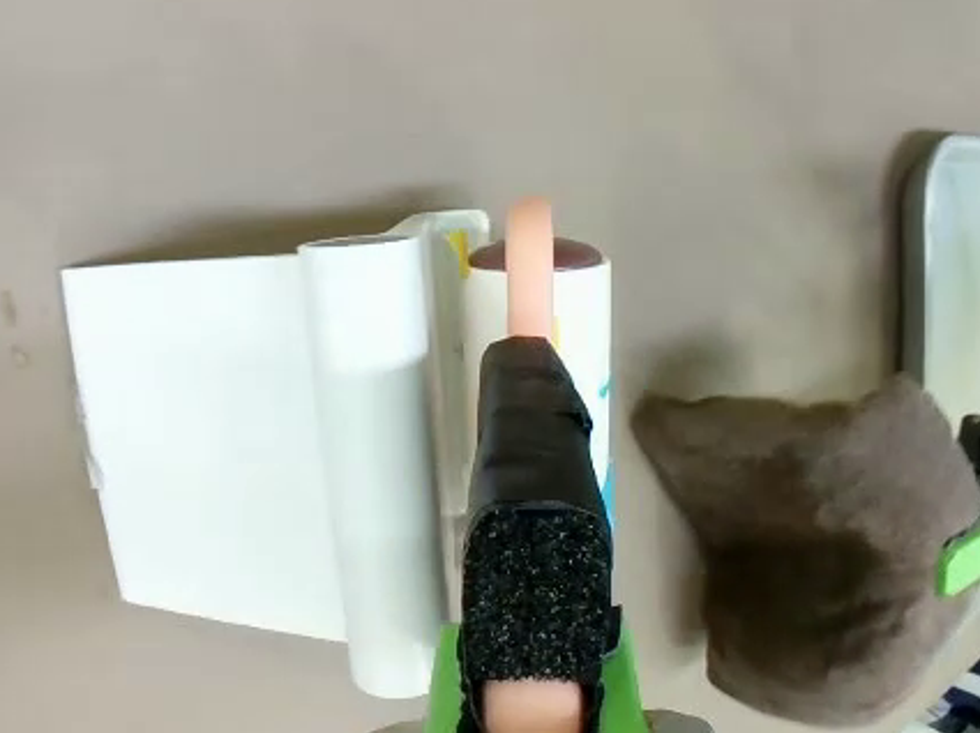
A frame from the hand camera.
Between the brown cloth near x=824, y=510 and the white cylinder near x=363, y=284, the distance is 21.0 cm.
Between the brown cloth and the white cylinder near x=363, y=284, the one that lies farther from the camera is the brown cloth.
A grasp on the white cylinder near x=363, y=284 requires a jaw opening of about 2.4 cm.
